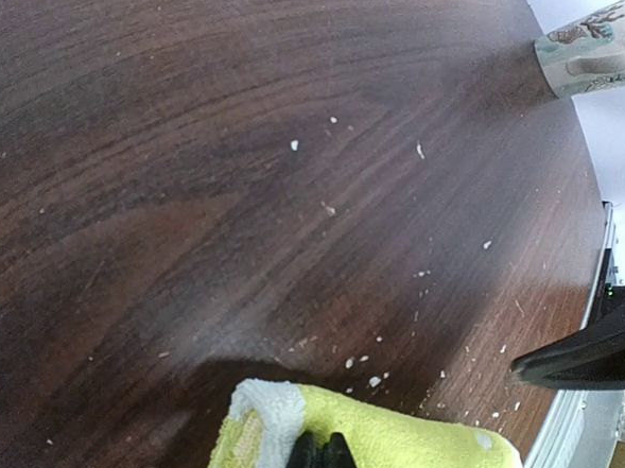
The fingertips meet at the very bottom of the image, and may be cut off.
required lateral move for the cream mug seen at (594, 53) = right
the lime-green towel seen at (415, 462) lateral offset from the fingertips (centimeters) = 2.9 right
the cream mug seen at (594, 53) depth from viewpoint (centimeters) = 22.9
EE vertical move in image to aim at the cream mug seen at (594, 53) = up
